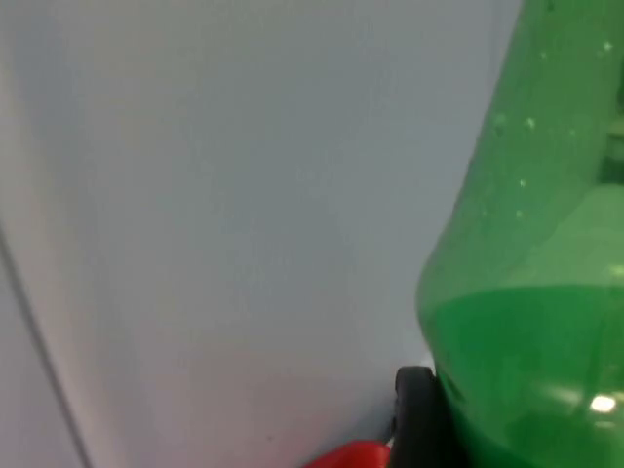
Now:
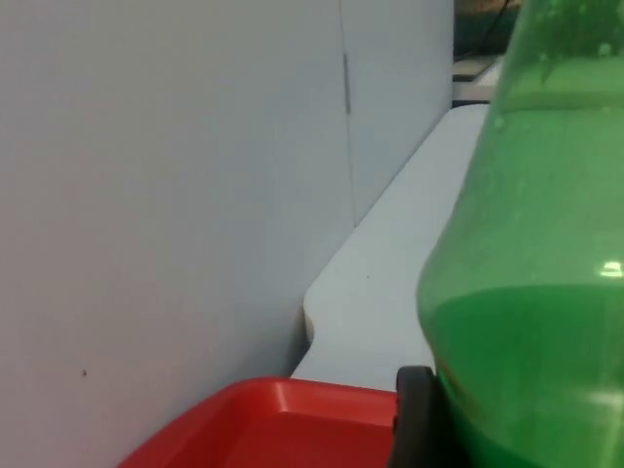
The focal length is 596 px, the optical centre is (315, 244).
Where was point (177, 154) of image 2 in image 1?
[343, 306]
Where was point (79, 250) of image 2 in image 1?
[282, 375]
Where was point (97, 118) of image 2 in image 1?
[302, 304]
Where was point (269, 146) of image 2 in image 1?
[407, 279]
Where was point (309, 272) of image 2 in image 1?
[426, 353]
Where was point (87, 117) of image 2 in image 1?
[297, 306]
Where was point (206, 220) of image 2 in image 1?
[355, 339]
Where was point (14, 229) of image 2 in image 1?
[254, 373]
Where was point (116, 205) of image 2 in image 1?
[304, 346]
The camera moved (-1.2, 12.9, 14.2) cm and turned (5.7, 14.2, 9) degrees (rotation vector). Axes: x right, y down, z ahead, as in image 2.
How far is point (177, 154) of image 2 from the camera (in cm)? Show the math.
Match in image 1: (343, 306)
Lens distortion: small
Without the rotation = (343, 306) rotated by (-5.7, -14.2, -9) degrees = (208, 375)
Parallax in y = 375 - 154 = 221 px
Pixels from centre = 375 - 244 = 131 px
Depth = (focal length * move down - pixels from centre * move ahead) / parallax = (596 * 12.9 - 131 * 14.2) / 221 = (7688.4 - 1860.2) / 221 = 5828.2 / 221 = 26.4 cm
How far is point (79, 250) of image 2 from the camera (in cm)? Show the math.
Match in image 1: (282, 375)
Lens distortion: small
Without the rotation = (282, 375) rotated by (-5.7, -14.2, -9) degrees = (154, 462)
Parallax in y = 462 - 250 = 212 px
Pixels from centre = 462 - 244 = 218 px
Depth = (focal length * move down - pixels from centre * move ahead) / parallax = (596 * 12.9 - 218 * 14.2) / 212 = (7688.4 - 3095.6) / 212 = 4592.8 / 212 = 21.7 cm
